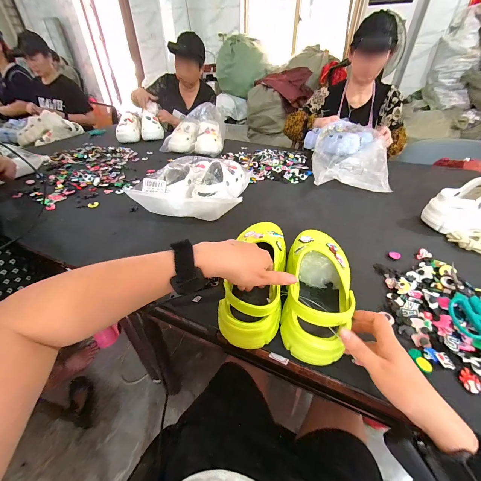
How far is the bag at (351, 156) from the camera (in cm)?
87.6
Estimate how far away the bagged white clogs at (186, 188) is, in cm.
73.0
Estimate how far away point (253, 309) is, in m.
0.386
